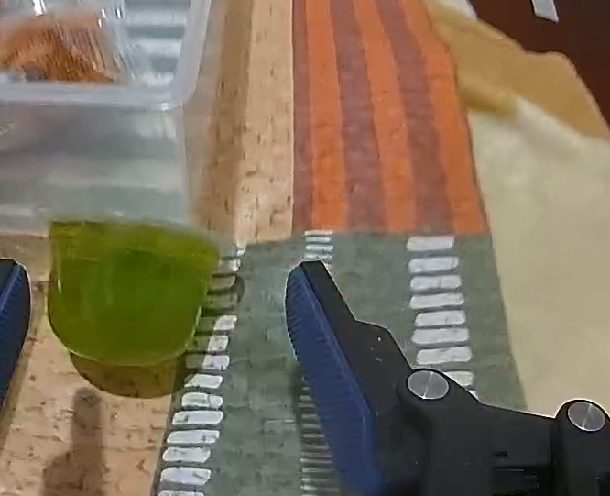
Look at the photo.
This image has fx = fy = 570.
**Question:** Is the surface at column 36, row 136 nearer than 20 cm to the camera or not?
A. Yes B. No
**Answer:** A

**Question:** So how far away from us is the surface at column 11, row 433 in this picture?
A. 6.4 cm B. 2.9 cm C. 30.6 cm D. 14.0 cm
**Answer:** D

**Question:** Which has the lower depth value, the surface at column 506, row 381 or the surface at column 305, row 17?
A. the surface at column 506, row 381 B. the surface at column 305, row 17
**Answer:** A

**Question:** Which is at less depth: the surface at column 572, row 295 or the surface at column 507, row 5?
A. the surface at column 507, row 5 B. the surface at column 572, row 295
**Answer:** B

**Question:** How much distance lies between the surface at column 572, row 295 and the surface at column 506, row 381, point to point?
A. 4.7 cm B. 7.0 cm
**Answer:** A

